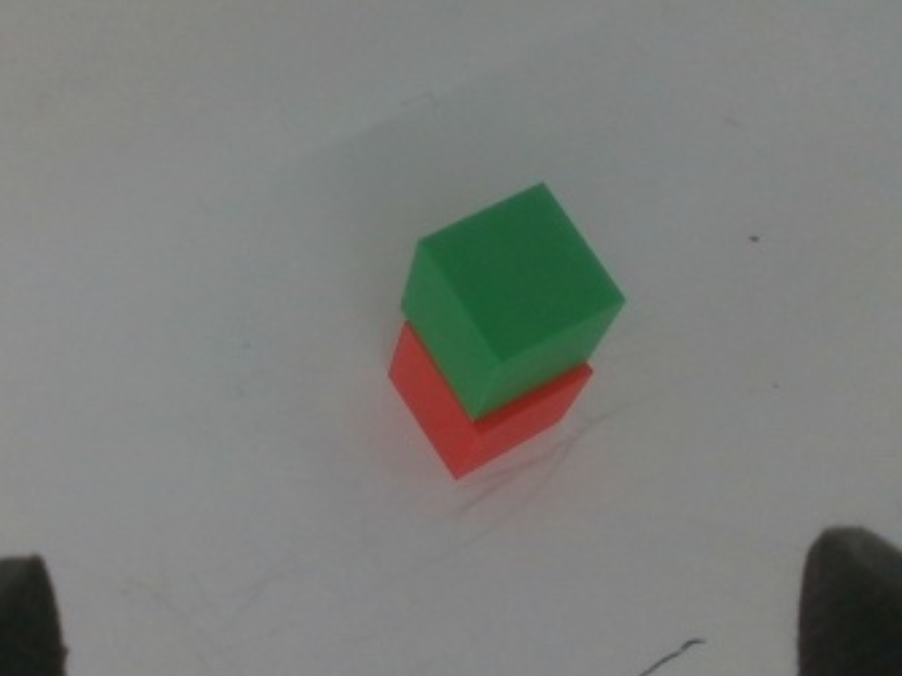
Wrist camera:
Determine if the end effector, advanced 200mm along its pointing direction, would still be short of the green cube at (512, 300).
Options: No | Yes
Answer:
Yes
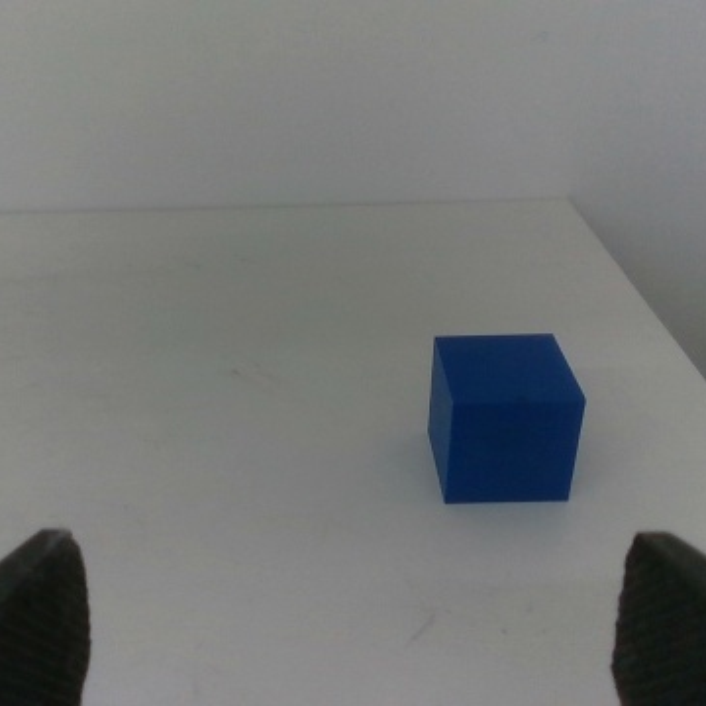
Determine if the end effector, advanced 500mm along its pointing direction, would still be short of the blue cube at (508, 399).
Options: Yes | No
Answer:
No
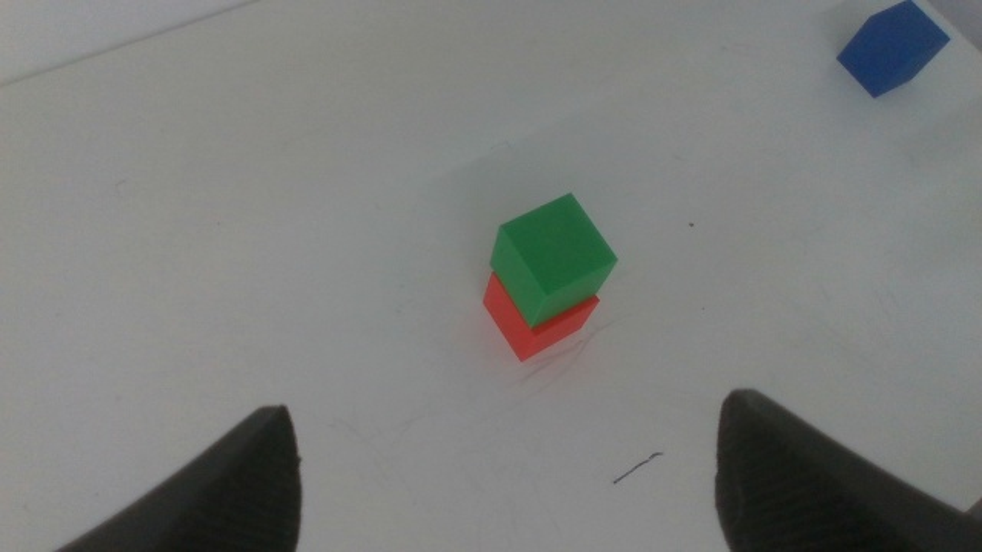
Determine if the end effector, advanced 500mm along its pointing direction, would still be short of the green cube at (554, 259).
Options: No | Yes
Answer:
No
